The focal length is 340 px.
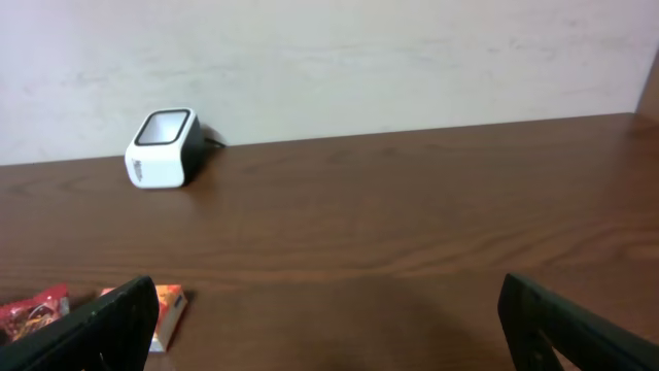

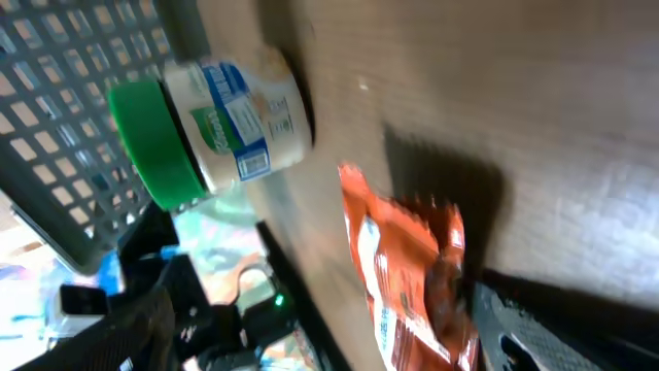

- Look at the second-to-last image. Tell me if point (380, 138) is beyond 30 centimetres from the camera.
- yes
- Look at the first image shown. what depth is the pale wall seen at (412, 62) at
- 51.9 centimetres
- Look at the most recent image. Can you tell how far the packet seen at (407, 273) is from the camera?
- 8.7 centimetres
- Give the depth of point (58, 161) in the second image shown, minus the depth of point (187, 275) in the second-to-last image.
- 6.0 centimetres
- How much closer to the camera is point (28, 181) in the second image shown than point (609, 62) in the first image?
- 13.2 centimetres
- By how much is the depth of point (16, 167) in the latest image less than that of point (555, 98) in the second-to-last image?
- 17.4 centimetres
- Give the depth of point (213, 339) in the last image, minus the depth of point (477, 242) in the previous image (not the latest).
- 8.7 centimetres
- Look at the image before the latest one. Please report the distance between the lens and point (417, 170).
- 46.1 centimetres
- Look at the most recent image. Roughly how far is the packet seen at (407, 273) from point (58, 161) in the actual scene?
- 46.1 centimetres
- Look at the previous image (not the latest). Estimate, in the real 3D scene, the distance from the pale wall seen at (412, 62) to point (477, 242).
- 31.2 centimetres
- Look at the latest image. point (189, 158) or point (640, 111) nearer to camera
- point (640, 111)
